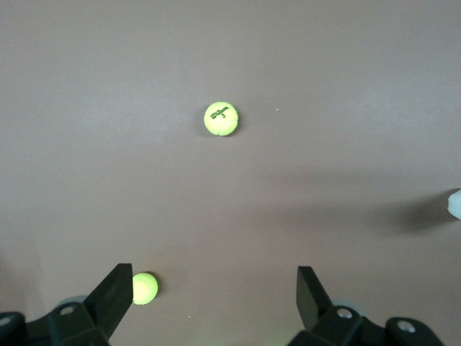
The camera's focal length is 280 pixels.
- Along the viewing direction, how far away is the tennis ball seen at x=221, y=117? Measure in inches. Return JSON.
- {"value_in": 21.6}
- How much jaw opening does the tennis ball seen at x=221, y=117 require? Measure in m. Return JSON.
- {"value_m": 0.068}
